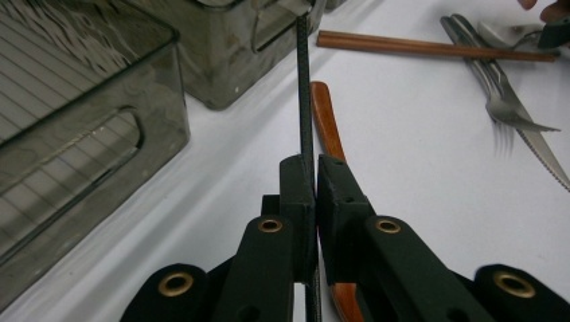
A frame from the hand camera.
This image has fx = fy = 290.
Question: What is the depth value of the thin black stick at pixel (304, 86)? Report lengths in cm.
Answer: The depth is 12.2 cm.

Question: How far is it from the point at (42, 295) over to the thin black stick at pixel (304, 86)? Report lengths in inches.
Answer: About 6.0 in apart.

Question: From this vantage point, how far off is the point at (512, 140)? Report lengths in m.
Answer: Its depth is about 0.244 m.

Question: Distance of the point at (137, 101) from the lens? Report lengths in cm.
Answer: Looks like 12.7 cm.

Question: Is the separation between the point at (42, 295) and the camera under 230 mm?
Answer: Yep

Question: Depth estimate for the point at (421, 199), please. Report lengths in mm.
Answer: That's 198 mm.

